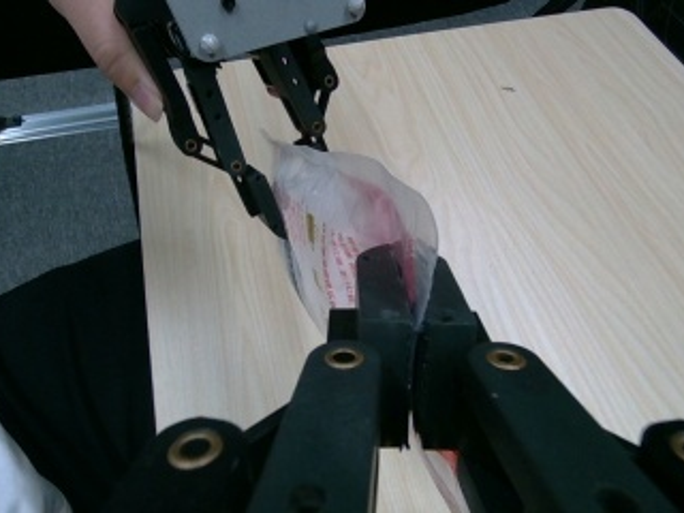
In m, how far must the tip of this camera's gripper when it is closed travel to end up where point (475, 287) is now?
0.268

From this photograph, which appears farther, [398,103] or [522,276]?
[398,103]

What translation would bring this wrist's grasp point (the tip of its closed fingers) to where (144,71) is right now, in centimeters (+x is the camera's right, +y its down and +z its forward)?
(-9.5, -8.6, 8.3)

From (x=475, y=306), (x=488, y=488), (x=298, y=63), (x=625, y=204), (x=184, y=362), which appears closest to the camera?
(x=488, y=488)

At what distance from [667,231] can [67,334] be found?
1.724 feet

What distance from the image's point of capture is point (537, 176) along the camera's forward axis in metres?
0.422

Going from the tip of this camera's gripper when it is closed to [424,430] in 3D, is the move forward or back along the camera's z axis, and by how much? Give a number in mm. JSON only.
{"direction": "back", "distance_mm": 29}

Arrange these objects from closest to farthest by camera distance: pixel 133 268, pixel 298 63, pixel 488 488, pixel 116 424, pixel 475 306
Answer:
pixel 488 488, pixel 298 63, pixel 475 306, pixel 116 424, pixel 133 268

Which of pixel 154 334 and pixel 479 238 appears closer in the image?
pixel 154 334

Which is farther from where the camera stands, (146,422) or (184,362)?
(146,422)

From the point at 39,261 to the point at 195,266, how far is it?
904 mm

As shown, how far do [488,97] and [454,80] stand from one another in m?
0.041

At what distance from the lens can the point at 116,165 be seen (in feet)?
3.943

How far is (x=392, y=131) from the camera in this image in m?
0.446

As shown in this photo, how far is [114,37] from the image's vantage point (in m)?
0.192

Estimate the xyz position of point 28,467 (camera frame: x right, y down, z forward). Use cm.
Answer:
(-21.5, 14.5, 32.2)

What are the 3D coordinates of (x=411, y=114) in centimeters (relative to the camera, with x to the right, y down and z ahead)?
(7.0, -14.1, 45.9)

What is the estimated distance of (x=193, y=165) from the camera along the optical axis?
0.421 metres

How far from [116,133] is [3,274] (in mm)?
450

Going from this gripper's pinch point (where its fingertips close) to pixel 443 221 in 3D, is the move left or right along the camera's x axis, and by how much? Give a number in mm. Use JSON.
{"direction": "right", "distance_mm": 75}

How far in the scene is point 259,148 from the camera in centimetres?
43.2

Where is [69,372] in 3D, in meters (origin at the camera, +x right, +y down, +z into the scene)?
(-0.223, 0.096, 0.384)

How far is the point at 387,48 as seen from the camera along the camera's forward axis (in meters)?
0.510

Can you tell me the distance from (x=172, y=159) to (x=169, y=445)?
40.5 cm

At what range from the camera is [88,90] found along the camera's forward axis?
1.317 metres

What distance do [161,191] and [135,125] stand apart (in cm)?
8.9

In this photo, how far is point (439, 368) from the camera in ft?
0.265
